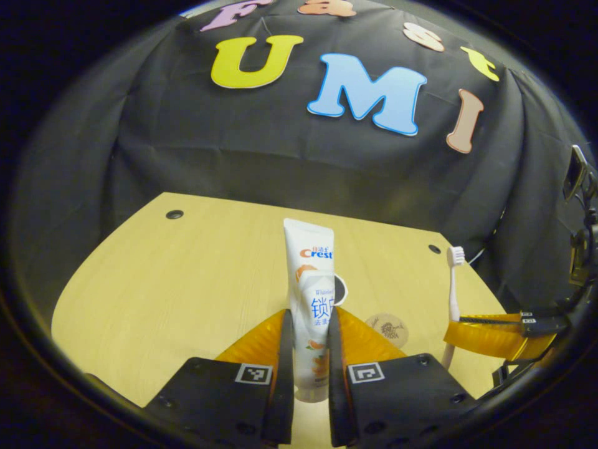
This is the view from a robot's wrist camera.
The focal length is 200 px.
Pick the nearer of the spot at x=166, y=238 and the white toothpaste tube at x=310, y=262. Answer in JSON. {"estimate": "white toothpaste tube at x=310, y=262"}
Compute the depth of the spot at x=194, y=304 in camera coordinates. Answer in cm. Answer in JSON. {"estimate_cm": 29.9}
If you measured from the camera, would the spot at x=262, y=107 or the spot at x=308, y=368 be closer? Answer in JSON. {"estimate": "spot at x=308, y=368"}
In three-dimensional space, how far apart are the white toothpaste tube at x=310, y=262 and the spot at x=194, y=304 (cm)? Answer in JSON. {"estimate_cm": 29.6}
